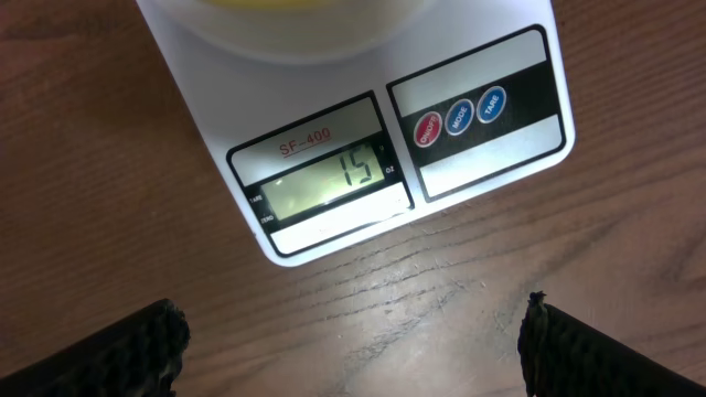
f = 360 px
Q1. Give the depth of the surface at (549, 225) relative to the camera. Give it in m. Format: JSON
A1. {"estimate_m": 0.184}

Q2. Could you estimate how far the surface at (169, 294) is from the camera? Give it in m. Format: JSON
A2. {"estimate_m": 0.187}

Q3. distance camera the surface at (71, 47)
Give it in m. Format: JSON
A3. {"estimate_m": 0.160}

